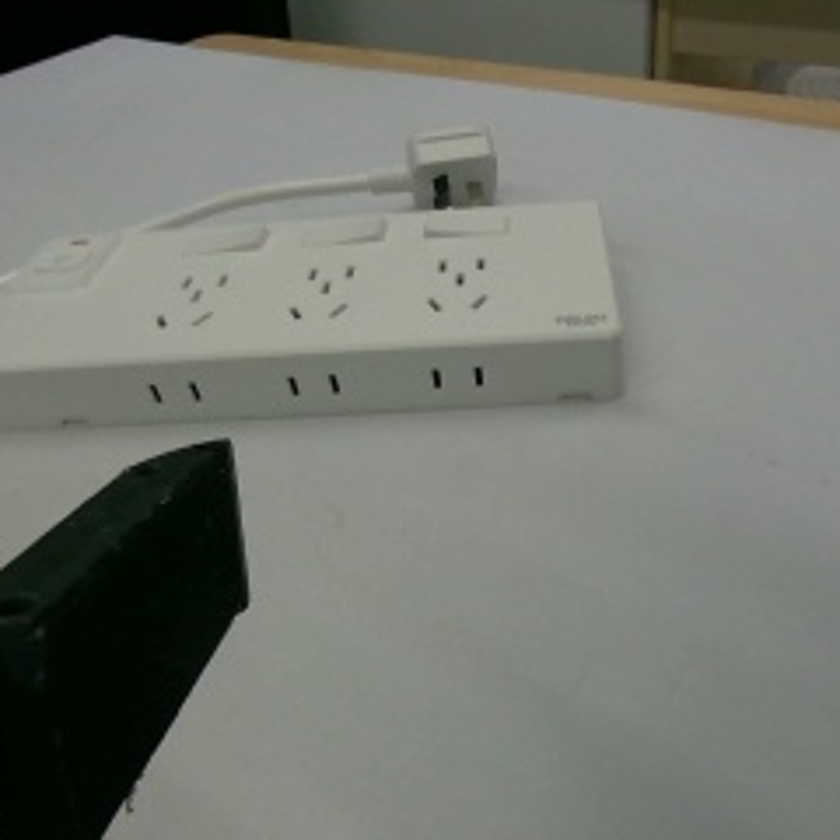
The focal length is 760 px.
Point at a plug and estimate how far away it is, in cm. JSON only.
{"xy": [453, 152], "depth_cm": 30.6}
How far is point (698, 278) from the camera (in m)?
0.281
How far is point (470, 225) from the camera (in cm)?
27.0
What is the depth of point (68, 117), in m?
0.481
